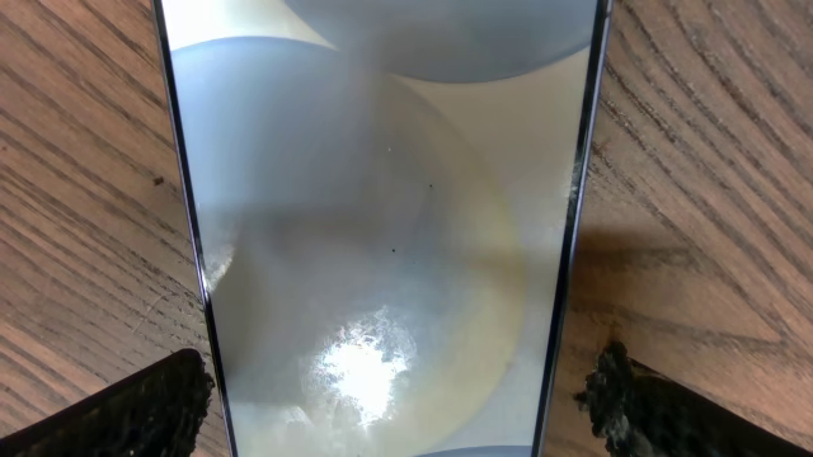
does the gripper's pointing line pass within 30 millimeters of the phone at pixel (382, 118)
no
How far away does the phone at pixel (382, 118) sit from the point where this was shot, in mm? Just the number.
73
